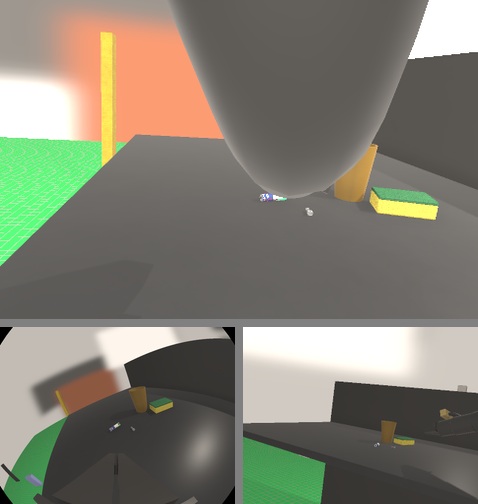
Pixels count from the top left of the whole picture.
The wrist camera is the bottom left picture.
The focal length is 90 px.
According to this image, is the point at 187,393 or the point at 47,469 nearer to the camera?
the point at 47,469

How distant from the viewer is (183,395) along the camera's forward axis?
40.7cm

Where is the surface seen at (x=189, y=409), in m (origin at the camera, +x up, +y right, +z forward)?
(0.023, 0.308, 0.274)

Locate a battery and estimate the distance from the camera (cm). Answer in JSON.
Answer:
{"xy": [114, 427], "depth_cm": 34.3}

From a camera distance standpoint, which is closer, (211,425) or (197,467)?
(197,467)

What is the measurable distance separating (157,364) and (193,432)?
61.3 cm

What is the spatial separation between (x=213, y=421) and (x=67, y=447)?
1.982 feet

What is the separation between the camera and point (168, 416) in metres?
0.298

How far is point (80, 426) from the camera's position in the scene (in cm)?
49.3

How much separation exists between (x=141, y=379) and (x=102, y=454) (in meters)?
0.853

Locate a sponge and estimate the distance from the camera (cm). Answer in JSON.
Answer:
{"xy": [160, 405], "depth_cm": 33.2}

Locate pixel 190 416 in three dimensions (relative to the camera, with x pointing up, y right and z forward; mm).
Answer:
(-4, 280, 240)

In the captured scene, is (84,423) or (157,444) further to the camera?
(84,423)

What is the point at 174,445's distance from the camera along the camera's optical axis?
0.180m

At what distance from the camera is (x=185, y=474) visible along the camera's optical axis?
10.4 cm

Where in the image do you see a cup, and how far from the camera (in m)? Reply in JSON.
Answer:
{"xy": [139, 398], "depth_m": 0.361}

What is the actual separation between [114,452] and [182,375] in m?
0.617

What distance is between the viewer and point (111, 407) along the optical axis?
60.2 centimetres

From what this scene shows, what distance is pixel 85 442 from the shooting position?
1.067ft

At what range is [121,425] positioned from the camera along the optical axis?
0.360 metres
